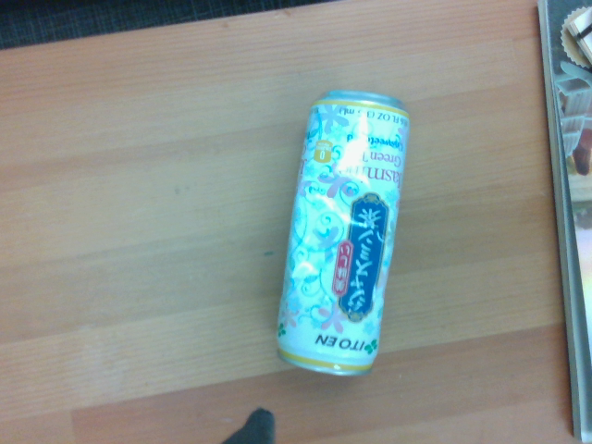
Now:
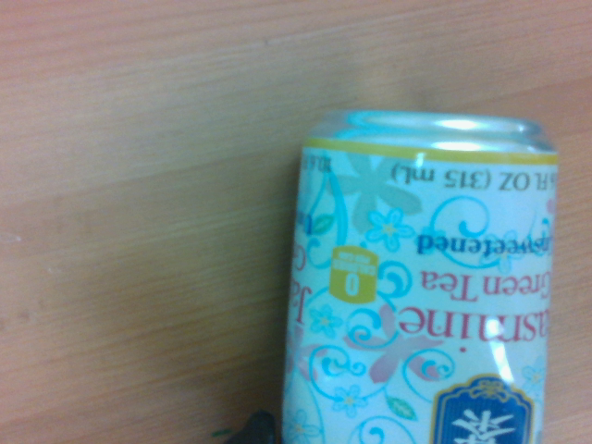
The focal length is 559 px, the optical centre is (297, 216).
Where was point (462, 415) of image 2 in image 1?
[361, 211]
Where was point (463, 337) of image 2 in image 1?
[362, 176]
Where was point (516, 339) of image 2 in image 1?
[382, 178]
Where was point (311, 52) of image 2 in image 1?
[318, 79]
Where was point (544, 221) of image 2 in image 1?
[396, 135]
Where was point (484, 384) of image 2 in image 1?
[369, 196]
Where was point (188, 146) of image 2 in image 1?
[262, 118]
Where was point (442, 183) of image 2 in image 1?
[357, 114]
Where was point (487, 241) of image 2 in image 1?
[372, 138]
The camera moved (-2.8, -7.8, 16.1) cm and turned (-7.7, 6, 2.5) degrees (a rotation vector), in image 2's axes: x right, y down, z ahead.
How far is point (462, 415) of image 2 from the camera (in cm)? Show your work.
In image 1: (361, 211)
Lens distortion: small
Corrected for the turn = (361, 211) rotated by (7.7, -6, -2.5) degrees = (301, 134)
Disparity in y = 134 − 415 = -281 px
Pixels from centre = 134 − 216 = -82 px
Depth = (focal length × move down − pixels from centre × move ahead) ÷ disparity = (559 × (-7.8) − (-82) × 16.1) ÷ (-281) = (-4360.2 − (-1320.2)) ÷ (-281) = -3040 ÷ (-281) = 10.8 cm
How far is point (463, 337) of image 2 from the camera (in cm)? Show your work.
In image 1: (362, 176)
Lens distortion: small
Corrected for the turn = (362, 176) rotated by (7.7, -6, -2.5) degrees = (300, 98)
Disparity in y = 98 − 337 = -239 px
Pixels from centre = 98 − 216 = -118 px
Depth = (focal length × move down − pixels from centre × move ahead) ÷ disparity = (559 × (-7.8) − (-118) × 16.1) ÷ (-239) = (-4360.2 − (-1899.8)) ÷ (-239) = -2460.4 ÷ (-239) = 10.3 cm
